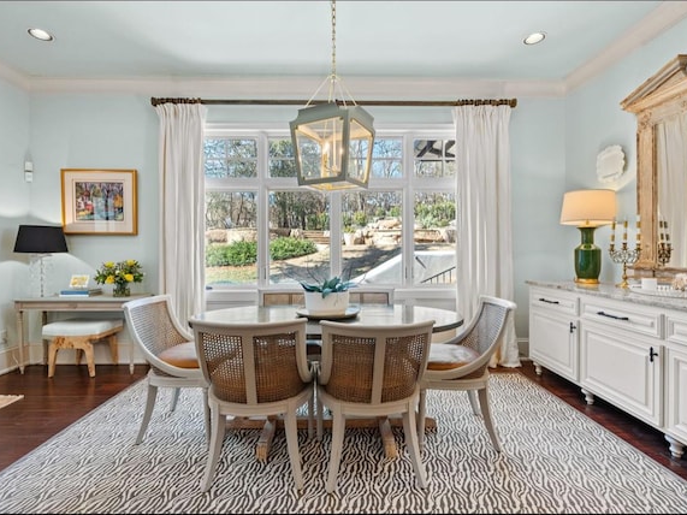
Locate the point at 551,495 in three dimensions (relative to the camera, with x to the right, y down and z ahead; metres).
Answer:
(0.97, 1.10, 1.86)

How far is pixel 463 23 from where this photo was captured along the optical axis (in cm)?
303

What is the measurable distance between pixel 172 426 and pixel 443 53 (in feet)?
11.9

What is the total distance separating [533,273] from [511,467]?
8.28ft

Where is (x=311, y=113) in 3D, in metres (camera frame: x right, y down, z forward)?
(-0.17, -0.77, 2.11)

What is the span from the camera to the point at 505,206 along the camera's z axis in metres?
3.98

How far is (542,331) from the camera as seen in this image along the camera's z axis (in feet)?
11.6

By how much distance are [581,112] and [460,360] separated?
3.08 meters

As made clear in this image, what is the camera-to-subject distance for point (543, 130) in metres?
4.16

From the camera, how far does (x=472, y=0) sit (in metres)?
2.75

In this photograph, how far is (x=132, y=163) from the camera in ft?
13.2

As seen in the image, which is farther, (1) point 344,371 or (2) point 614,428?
(2) point 614,428

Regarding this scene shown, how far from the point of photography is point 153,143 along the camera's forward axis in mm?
4016

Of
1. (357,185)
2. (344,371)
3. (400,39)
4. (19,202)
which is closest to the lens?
(344,371)

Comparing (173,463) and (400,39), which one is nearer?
(173,463)

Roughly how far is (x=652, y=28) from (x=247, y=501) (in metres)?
4.13

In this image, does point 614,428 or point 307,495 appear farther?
point 614,428

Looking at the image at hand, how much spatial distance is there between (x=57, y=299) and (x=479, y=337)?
3678 millimetres

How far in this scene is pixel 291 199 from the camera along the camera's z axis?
417cm

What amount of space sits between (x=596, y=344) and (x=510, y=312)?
1.05m

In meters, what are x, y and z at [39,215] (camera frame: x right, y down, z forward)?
(-3.10, -0.42, 3.98)

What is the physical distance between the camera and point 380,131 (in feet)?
13.5

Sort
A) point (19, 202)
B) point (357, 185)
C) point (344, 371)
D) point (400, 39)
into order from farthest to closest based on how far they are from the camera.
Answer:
point (19, 202)
point (400, 39)
point (357, 185)
point (344, 371)
